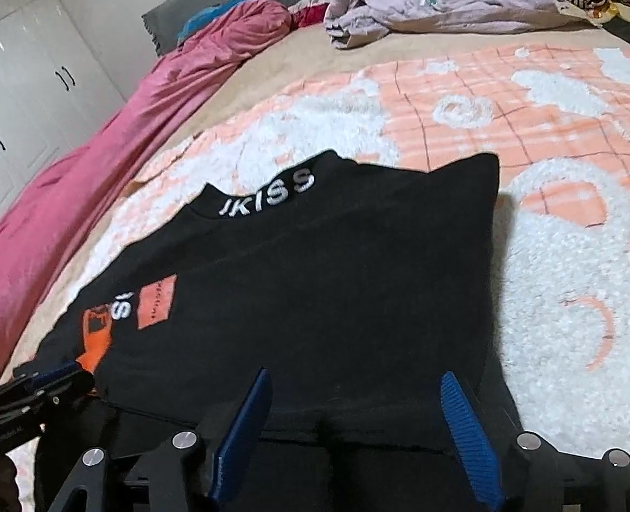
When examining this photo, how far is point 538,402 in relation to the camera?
0.112m

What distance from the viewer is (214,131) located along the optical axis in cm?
57.4

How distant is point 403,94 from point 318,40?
0.724m

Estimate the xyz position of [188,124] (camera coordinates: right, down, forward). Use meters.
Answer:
(-0.339, -0.349, 0.784)

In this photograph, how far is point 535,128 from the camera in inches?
9.03

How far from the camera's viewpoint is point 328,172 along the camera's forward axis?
0.874 feet

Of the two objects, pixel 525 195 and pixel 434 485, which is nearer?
pixel 434 485

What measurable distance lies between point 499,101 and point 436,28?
0.407 metres

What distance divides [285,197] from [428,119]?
162 mm

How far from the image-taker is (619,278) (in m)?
0.123

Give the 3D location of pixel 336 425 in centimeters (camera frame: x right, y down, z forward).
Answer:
(0.8, 7.7, 13.8)

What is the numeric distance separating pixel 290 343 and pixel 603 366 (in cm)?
16.4

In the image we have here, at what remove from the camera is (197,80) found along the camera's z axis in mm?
905

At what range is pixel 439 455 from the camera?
0.112m

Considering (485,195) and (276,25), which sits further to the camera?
(276,25)

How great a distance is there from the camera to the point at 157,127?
770 millimetres

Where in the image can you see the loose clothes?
[414,5]

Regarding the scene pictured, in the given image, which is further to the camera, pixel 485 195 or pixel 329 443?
pixel 485 195
